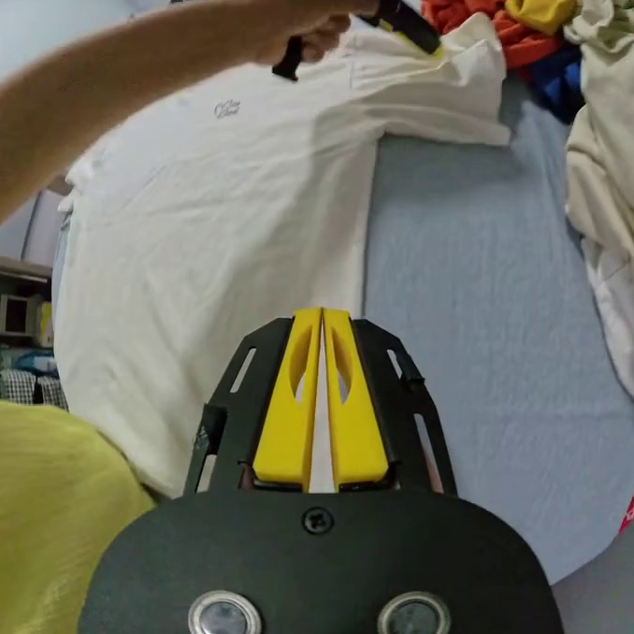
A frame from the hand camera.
Prompt: How far from the camera would you say the surface at 142,265 is?
[1] 31.6 cm
[2] 19.5 cm
Response: 1

Prompt: Estimate the true distance between the surface at 270,513 and the surface at 359,407.
[1] 7.7 cm
[2] 4.0 cm
Response: 2

Prompt: Between the surface at 182,194 and the surface at 359,407, which is nearer the lens?
[1] the surface at 359,407
[2] the surface at 182,194
Response: 1

Prompt: Tell me the distance from the viewpoint to the surface at 270,513.
[1] 3.0 cm
[2] 4.5 cm
[3] 2.0 cm
[4] 6.8 cm
Response: 2

